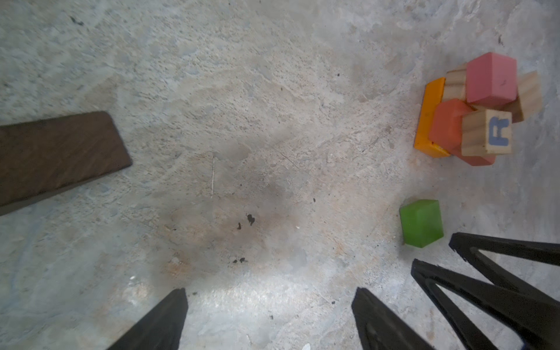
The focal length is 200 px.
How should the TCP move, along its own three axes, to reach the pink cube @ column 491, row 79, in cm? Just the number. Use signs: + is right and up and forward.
(+15.9, +8.9, +9.4)
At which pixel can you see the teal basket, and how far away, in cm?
Teal basket not visible
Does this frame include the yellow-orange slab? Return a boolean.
True
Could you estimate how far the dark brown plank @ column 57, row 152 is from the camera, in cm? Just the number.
9.2
